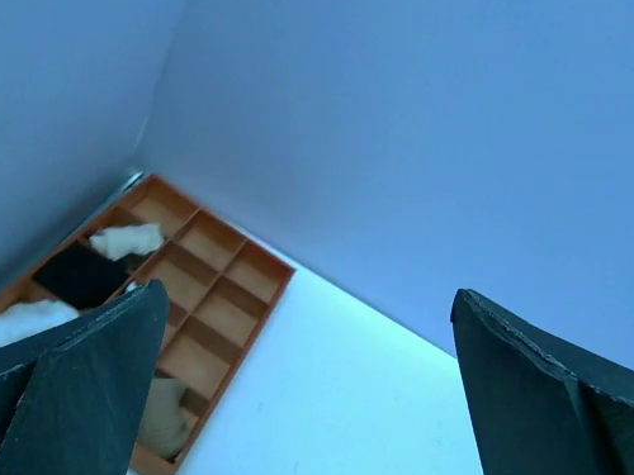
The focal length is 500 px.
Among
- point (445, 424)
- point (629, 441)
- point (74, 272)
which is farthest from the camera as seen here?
point (445, 424)

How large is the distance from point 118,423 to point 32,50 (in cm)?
39.5

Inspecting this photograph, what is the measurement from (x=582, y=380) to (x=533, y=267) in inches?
27.46

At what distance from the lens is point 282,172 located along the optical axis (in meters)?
0.74

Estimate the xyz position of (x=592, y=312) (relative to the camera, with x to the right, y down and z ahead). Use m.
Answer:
(0.420, 0.114, 0.739)

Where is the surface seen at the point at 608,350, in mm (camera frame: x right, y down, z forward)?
(466, 180, 775)

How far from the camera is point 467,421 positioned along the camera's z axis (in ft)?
2.62

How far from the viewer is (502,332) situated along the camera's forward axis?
108 mm

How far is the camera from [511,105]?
1.931 feet

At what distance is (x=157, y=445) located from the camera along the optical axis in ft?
1.68

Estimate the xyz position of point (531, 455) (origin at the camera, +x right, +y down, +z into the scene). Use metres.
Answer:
(0.040, 0.041, 0.091)

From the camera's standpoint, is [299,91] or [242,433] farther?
[299,91]

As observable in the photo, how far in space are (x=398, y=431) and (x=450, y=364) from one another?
193 millimetres

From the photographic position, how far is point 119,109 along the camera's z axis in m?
0.63

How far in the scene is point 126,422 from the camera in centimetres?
12.2

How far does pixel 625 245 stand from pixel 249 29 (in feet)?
1.88

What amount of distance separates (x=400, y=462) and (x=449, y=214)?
14.05 inches

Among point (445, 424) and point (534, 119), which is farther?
point (445, 424)

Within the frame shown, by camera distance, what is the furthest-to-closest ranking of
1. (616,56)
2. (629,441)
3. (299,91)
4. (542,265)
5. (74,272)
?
(542,265) > (299,91) > (74,272) > (616,56) > (629,441)

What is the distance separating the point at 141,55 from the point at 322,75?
0.22m

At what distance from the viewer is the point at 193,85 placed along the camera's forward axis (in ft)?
2.28

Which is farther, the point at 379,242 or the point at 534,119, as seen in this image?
the point at 379,242

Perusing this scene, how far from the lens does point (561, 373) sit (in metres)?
0.08
